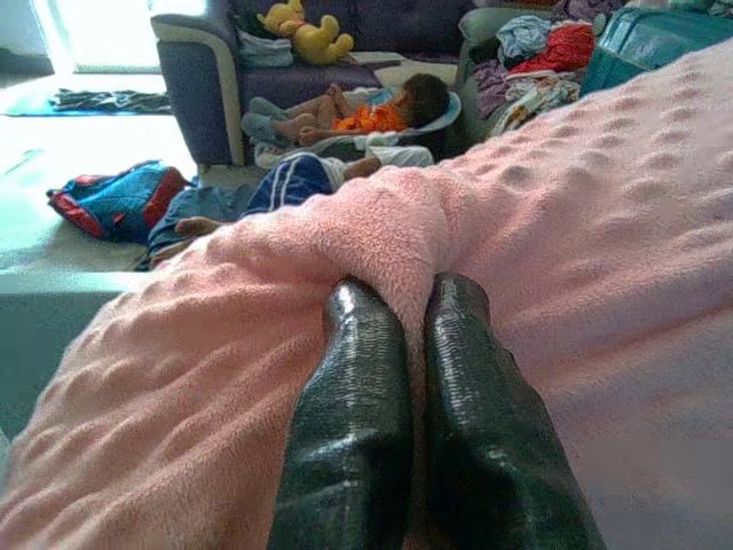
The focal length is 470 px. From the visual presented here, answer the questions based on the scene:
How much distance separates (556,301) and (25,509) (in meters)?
0.128

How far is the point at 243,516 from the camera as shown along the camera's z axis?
0.083m

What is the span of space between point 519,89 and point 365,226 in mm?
1195

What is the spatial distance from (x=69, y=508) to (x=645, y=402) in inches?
4.70

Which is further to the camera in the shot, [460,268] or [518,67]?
[518,67]

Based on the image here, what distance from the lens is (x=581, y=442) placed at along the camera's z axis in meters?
0.087

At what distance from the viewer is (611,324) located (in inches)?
3.87

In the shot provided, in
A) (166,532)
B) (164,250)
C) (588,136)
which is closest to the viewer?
(166,532)

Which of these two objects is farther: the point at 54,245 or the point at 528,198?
the point at 54,245

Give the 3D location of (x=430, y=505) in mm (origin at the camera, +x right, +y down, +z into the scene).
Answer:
(8, 32, 65)

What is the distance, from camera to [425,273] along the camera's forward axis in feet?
0.277

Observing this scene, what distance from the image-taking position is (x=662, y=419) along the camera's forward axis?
88 millimetres

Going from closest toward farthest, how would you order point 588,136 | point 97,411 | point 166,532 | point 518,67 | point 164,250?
point 166,532 → point 97,411 → point 588,136 → point 164,250 → point 518,67

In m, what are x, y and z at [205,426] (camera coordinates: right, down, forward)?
(-0.036, 0.032, 0.100)

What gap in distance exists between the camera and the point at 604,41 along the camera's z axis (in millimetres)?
920

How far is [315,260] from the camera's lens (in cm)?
10.5

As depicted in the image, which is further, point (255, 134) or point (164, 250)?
point (255, 134)

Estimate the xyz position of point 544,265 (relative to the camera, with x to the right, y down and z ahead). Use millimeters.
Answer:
(42, -3, 112)

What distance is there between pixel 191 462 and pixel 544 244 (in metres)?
0.092

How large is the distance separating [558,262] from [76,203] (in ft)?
4.610

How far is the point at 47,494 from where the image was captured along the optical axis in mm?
105

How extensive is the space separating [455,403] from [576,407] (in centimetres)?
4.3

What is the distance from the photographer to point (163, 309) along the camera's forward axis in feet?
0.427
